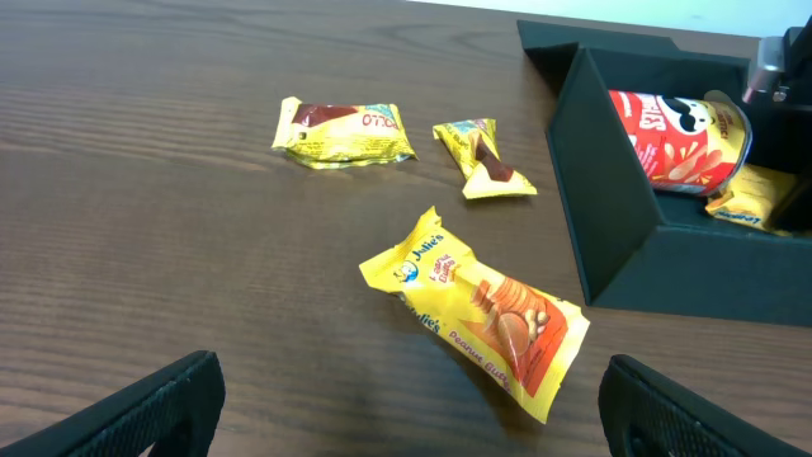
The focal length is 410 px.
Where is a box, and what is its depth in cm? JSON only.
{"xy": [669, 260], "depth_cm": 21.0}
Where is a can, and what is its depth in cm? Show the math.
Pixel: (689, 133)
Edges: (679, 190), (680, 98)
Span in pixels = sqrt((680 - 679)^2 + (190 - 98)^2) = 92 px
Real span ≈ 6.5 cm
Distance = focal length * real span / span in pixels = 410 * 6.5 / 92 = 29.0 cm
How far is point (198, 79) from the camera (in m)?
0.384
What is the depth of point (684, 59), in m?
0.308
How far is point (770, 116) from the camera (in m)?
0.332
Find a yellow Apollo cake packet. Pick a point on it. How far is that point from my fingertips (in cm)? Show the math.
Where the fingertips would meet: pixel (405, 374), depth ≈ 9.5 cm
Yellow Apollo cake packet: pixel (331, 135), depth ≈ 29.9 cm
Ahead = object depth - fingertip depth = 29.9 - 9.5 = 20.4 cm
Right of the fingertips ≈ -5.5 cm
Down from the fingertips ≈ -10.2 cm
Straight-line distance = sqrt(ahead^2 + right^2 + down^2) = sqrt(20.4^2 + (-5.5)^2 + (-10.2)^2) = 23.5 cm
